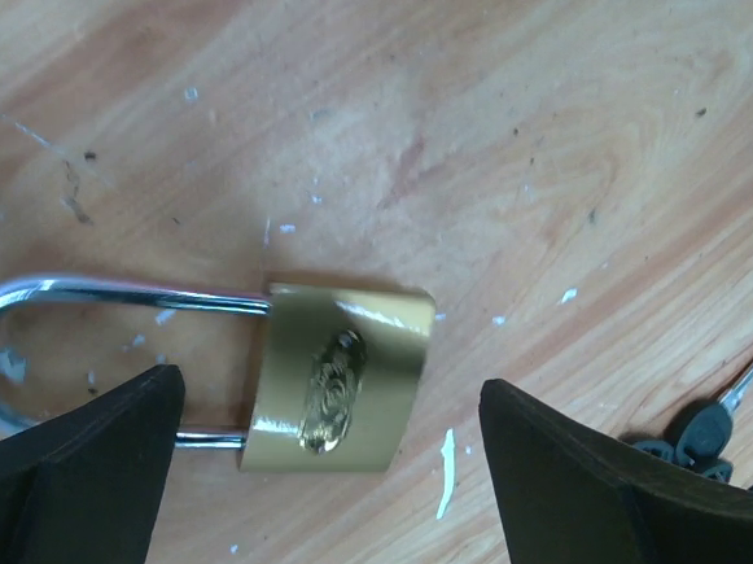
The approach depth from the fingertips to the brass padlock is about 12mm.
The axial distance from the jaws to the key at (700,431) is 23mm.
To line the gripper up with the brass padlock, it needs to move 5mm right.
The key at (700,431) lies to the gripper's right.
